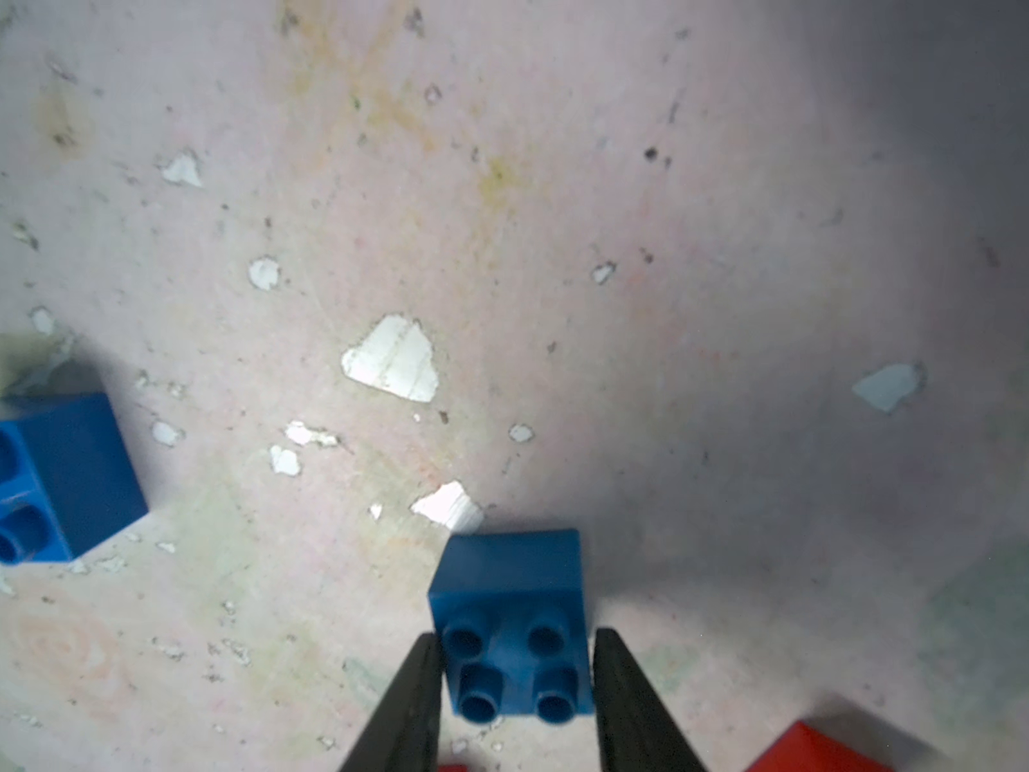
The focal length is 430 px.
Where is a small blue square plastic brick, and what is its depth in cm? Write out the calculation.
Location: (508, 580)
Edges: (438, 635), (585, 623)
Span in pixels = √((585 - 438)² + (635 - 623)²) = 147 px
Physical span ≈ 2.9 cm
Depth = focal length · physical span / span in pixels = 430 · 2.9 / 147 = 8.5 cm
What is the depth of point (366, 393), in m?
0.101
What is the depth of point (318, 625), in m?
0.121
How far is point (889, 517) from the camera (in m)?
0.095
